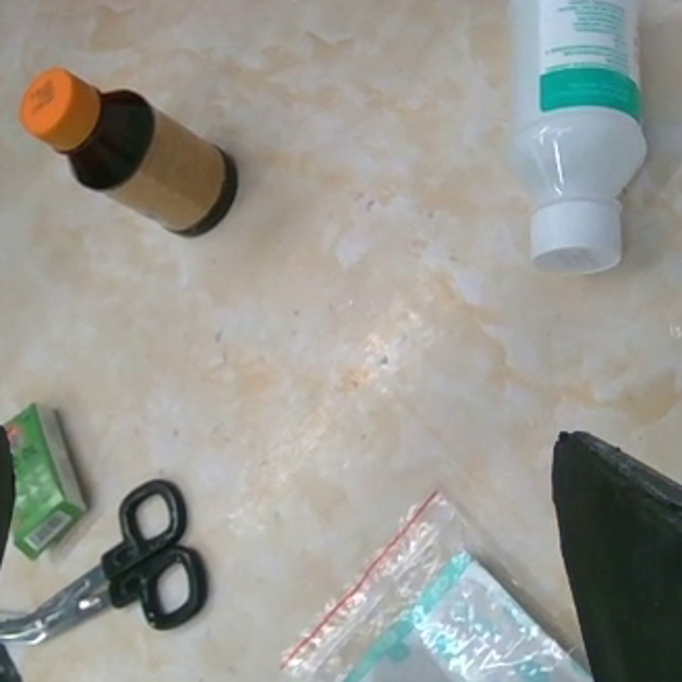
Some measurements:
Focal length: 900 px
The orange-capped bottle located at [141, 160] is approximately four centimetres in width.
Seen from the camera, of the orange-capped bottle located at [141, 160] and the white bottle located at [577, 1] the further one is the orange-capped bottle.
